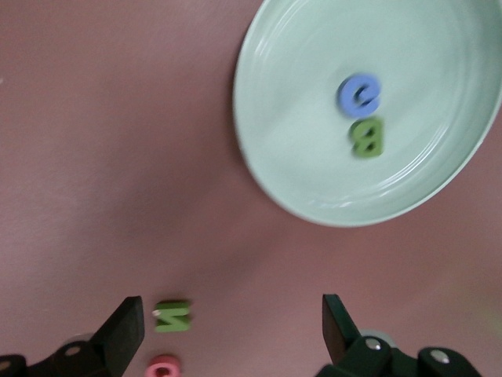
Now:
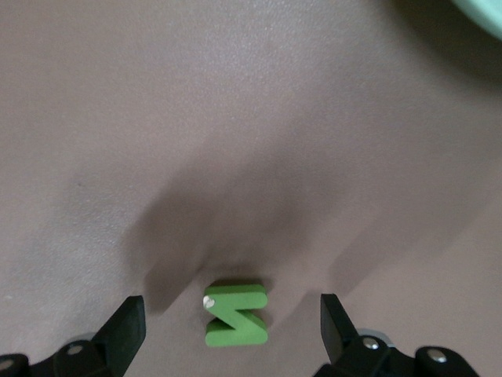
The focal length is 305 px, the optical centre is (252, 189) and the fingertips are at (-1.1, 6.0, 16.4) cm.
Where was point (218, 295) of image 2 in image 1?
[162, 309]
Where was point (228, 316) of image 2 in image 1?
[167, 318]
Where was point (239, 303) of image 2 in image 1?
[173, 313]
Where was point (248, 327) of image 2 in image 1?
[178, 323]
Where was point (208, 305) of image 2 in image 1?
[156, 314]
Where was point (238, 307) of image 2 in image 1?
[173, 315]
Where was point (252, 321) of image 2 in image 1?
[180, 320]
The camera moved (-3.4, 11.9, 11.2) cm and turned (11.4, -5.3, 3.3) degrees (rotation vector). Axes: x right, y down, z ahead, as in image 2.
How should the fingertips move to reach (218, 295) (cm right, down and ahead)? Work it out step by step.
Same point in image 1: (162, 309)
Lens distortion: small
Corrected for the turn = (162, 309) rotated by (-11.4, 5.3, -3.3) degrees = (193, 387)
Shift in y = 387 − 295 = 92 px
Pixels from centre = 387 − 189 = 198 px
Depth = (focal length × move down − pixels from centre × move ahead) ÷ shift = (305 × 11.9 − 198 × 11.2) ÷ 92 = (3629.5 − 2217.6) ÷ 92 = 1411.9 ÷ 92 = 15.3 cm
Right of the camera = (x − centre x) × depth ÷ focal length = (218 − 252) × 15.3 ÷ 305 = -1.7 cm
Down from the camera = (y − centre y) × depth ÷ focal length = (295 − 189) × 15.3 ÷ 305 = 5.3 cm
From the fingertips = (right, down, depth) − fingertips = (-1.7, 5.3, 15.3) − (-1.1, 6.0, 16.4) = (-0.6, -0.7, -1.1) cm
Is that point where the fingertips would close? yes
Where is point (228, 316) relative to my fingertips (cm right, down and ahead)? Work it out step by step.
Same point in image 1: (167, 318)
Lens distortion: small
Corrected for the turn = (167, 318) rotated by (-11.4, 5.3, -3.3) degrees = (199, 398)
Shift in y = 398 − 316 = 82 px
Pixels from centre = 398 − 189 = 209 px
Depth = (focal length × move down − pixels from centre × move ahead) ÷ shift = (305 × 11.9 − 209 × 11.2) ÷ 82 = (3629.5 − 2340.8) ÷ 82 = 1288.7 ÷ 82 = 15.7 cm
Right of the camera = (x − centre x) × depth ÷ focal length = (228 − 252) × 15.7 ÷ 305 = -1.2 cm
Down from the camera = (y − centre y) × depth ÷ focal length = (316 − 189) × 15.7 ÷ 305 = 6.5 cm
From the fingertips = (right, down, depth) − fingertips = (-1.2, 6.5, 15.7) − (-1.1, 6.0, 16.4) = (-0.1, 0.5, -0.7) cm
Is that point where the fingertips would close? yes
